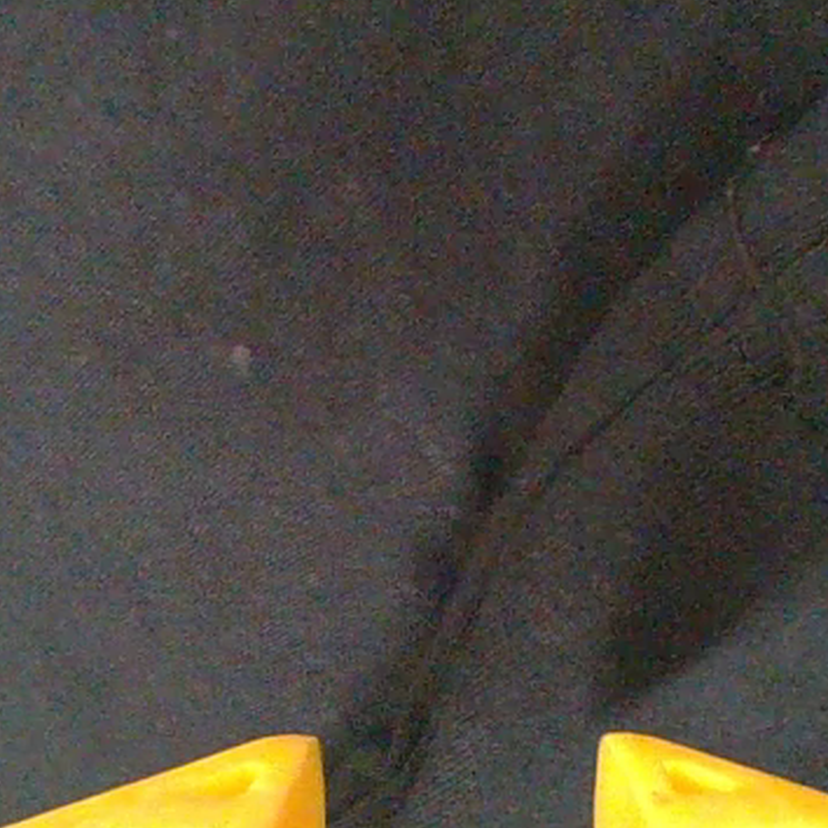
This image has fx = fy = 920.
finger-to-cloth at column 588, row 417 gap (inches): 1.8
